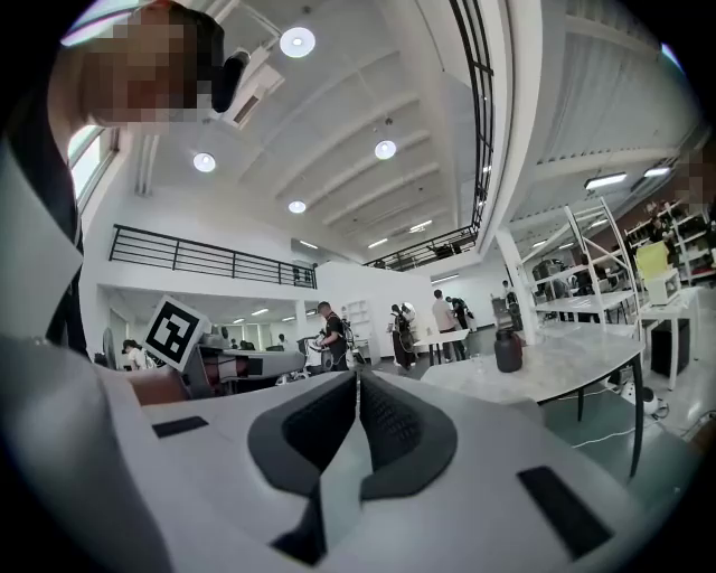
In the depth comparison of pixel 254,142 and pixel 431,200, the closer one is pixel 254,142.
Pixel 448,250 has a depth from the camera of 5.56 m.
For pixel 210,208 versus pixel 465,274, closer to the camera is pixel 210,208.
